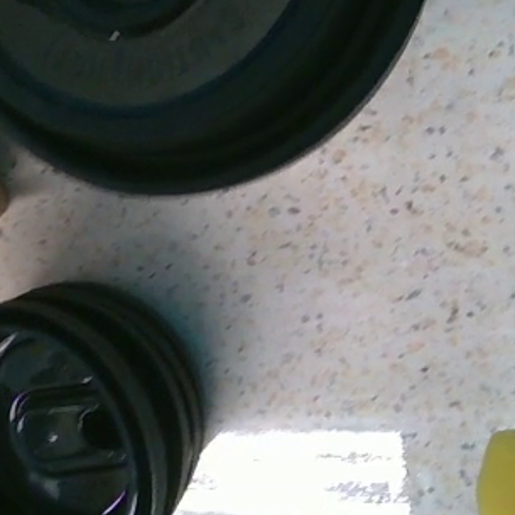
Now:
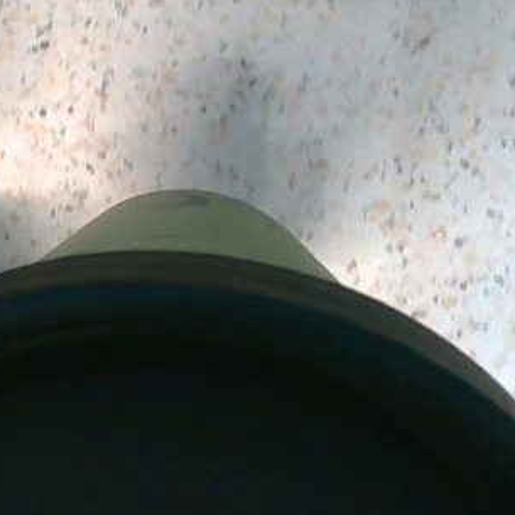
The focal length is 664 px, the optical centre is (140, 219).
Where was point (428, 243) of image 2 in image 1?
out of view
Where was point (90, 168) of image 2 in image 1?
hidden
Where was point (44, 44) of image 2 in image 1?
hidden
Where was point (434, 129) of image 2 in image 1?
out of view
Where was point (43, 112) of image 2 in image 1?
hidden
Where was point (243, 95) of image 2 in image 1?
hidden
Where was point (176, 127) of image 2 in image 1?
hidden
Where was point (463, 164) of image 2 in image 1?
out of view
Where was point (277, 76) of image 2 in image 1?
out of view
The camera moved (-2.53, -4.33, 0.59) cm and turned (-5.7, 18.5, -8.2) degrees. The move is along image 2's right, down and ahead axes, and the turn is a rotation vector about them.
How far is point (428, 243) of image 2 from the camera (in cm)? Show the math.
Same point in image 1: out of view, so can't triangulate
Estimated depth ≈ 20.3 cm
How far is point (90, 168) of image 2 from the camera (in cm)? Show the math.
Same point in image 1: hidden, so can't triangulate
Estimated depth ≈ 20.8 cm
